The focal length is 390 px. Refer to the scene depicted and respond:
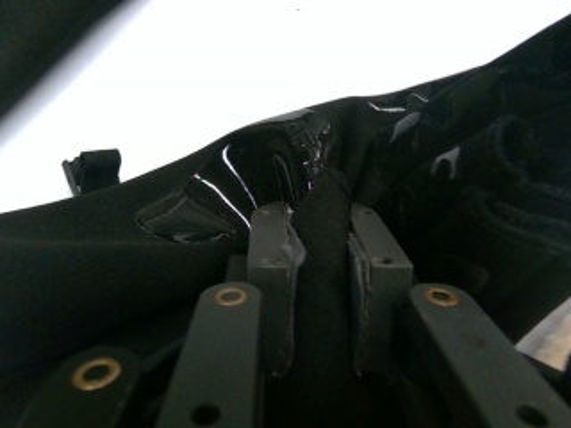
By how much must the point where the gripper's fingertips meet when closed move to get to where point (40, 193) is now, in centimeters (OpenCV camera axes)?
(-8.5, -1.3, 0.9)

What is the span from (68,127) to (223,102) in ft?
0.181

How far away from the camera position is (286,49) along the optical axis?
15.2cm

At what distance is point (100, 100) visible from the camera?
0.456 ft

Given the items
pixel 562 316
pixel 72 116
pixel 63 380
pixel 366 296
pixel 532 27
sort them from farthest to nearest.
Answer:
pixel 532 27, pixel 72 116, pixel 562 316, pixel 366 296, pixel 63 380

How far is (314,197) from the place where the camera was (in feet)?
0.334

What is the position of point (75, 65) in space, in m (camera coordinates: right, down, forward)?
(-0.080, -0.057, 0.145)

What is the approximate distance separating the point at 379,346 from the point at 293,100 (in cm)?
9.4

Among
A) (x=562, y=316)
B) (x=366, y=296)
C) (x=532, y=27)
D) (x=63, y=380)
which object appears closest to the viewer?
(x=63, y=380)

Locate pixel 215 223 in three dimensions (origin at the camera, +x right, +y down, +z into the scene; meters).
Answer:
(-0.018, 0.003, 0.099)

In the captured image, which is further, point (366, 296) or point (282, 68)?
point (282, 68)

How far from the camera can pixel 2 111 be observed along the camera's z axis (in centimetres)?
13.6

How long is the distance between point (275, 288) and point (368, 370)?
0.082 ft

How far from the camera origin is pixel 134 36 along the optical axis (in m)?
0.152

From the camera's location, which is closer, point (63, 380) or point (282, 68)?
point (63, 380)

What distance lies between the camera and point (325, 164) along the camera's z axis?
11.1 cm

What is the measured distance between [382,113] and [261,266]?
6.7cm

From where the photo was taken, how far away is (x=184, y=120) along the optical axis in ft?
0.448

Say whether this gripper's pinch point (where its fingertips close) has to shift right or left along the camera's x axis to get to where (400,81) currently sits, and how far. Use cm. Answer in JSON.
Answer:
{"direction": "right", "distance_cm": 3.7}

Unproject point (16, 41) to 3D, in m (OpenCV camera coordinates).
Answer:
(-0.099, -0.064, 0.140)

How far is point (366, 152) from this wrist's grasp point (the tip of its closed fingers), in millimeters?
30

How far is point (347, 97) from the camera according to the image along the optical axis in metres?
0.122

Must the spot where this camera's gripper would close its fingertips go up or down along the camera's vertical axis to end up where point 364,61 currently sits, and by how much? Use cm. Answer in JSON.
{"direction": "up", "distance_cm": 6.5}

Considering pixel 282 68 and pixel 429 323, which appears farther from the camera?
pixel 282 68

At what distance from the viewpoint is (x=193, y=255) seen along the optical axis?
0.092m

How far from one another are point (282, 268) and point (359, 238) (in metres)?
0.021
